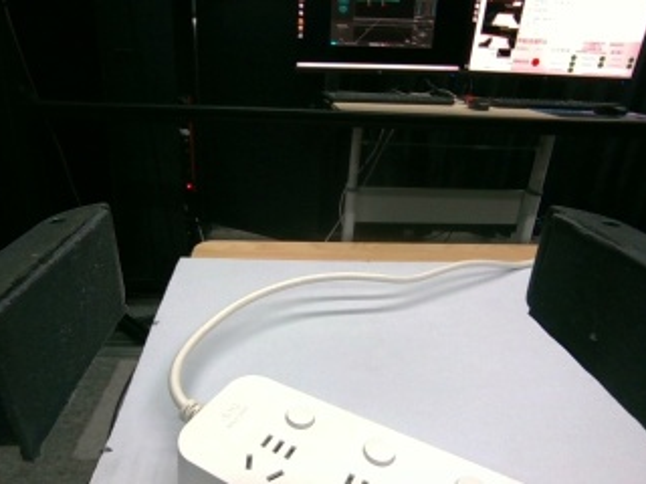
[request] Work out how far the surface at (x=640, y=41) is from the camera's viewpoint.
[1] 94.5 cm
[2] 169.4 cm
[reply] [2]
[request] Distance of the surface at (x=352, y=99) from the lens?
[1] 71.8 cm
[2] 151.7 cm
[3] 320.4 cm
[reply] [2]
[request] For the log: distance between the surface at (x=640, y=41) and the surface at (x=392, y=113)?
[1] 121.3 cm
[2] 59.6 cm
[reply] [1]
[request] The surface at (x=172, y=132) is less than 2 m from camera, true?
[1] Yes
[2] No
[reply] [1]
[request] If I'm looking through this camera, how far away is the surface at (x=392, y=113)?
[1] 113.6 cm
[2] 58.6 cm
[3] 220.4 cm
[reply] [1]
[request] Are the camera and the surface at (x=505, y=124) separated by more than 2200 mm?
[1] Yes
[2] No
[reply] [2]
